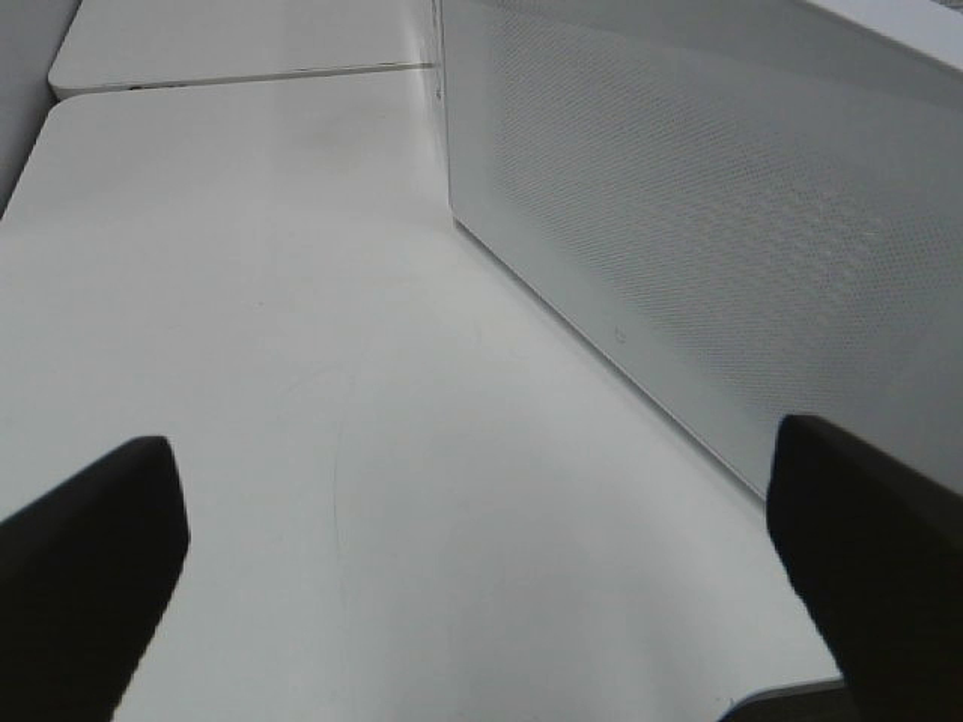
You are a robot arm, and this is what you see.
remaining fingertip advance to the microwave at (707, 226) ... 22.2 cm
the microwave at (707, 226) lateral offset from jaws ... Right by 10.5 cm
